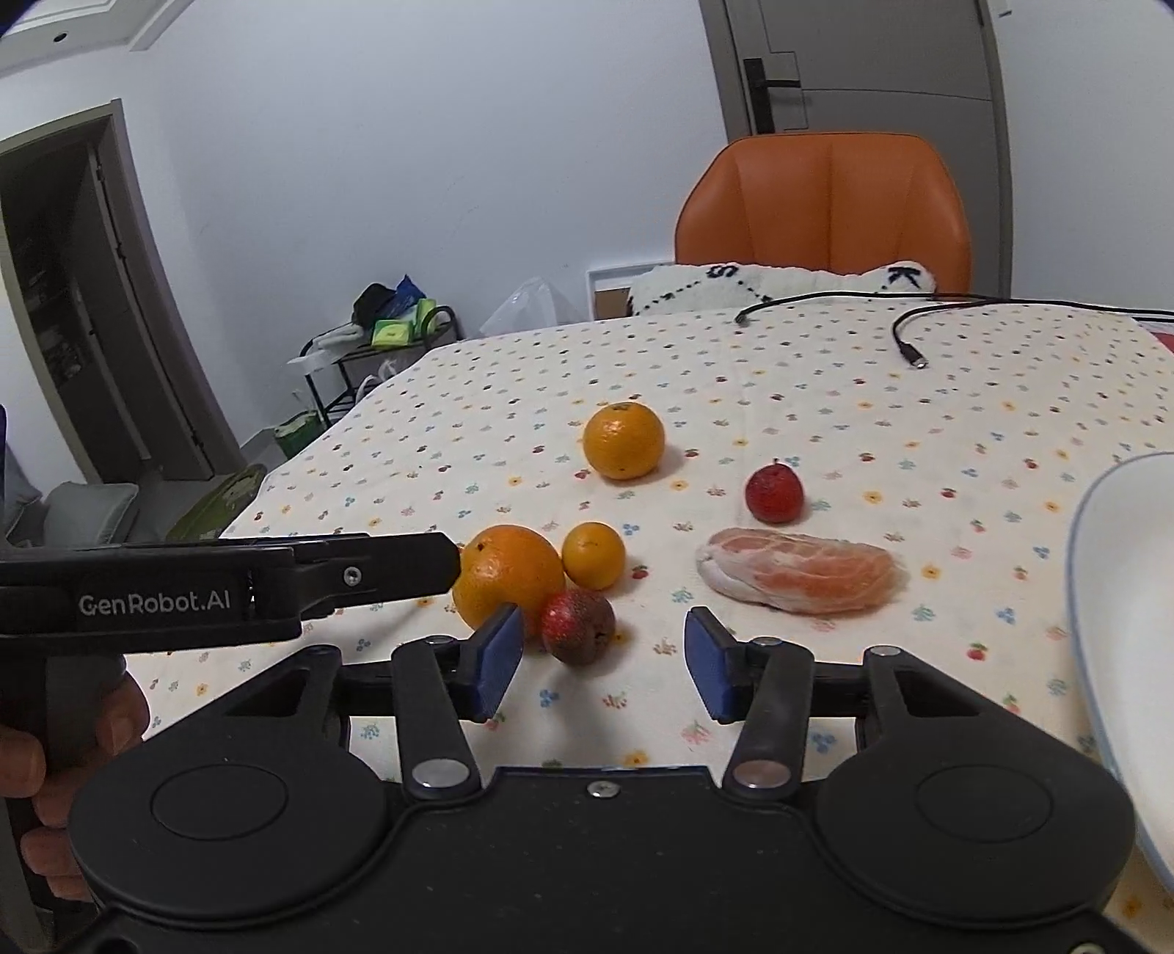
**Question:** To focus on the peeled citrus segment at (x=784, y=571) instead of the small orange fruit at (x=625, y=435), should a photographer set the lens nearer or farther?
**Answer:** Nearer.

**Question:** Dragging the peeled citrus segment to the left in the image: toward the centre or away from the centre?
**Answer:** Toward the centre.

